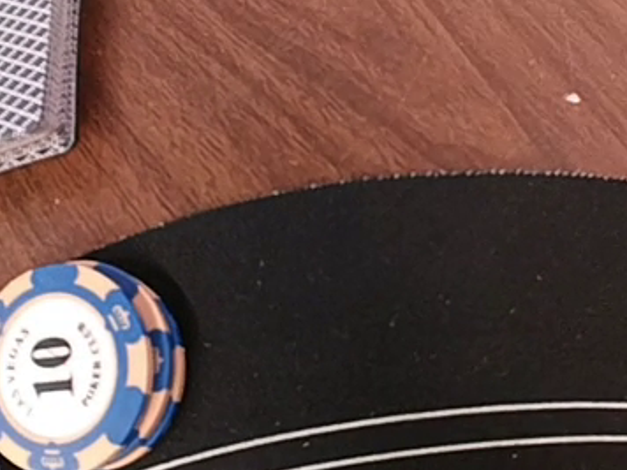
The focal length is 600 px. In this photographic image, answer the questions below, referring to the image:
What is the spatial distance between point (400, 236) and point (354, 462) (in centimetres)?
4.3

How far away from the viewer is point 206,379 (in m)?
0.108

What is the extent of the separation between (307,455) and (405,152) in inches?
2.45

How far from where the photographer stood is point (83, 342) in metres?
0.102

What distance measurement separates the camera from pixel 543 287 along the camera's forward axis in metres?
0.106

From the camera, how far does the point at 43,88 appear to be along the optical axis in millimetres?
118

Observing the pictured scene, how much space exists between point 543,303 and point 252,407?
0.057 m

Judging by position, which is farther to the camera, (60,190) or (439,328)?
(60,190)

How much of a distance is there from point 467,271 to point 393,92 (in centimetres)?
4.2

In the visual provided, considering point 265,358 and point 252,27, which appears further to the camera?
point 252,27

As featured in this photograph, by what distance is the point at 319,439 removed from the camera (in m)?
0.102

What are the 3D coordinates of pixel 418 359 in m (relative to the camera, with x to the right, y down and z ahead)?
(0.019, 0.022, 0.105)

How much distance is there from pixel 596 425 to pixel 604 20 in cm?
9.4

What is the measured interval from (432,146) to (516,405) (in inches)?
2.13

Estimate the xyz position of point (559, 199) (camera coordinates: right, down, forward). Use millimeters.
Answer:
(48, -7, 111)

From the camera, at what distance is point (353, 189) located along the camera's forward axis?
4.57 inches

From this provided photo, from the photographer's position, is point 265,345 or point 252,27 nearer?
point 265,345

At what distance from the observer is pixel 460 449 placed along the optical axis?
99mm

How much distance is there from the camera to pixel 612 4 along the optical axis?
0.416 ft

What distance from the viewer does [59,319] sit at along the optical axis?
104 mm

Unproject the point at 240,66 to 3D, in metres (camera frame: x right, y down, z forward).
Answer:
(-0.017, -0.038, 0.131)
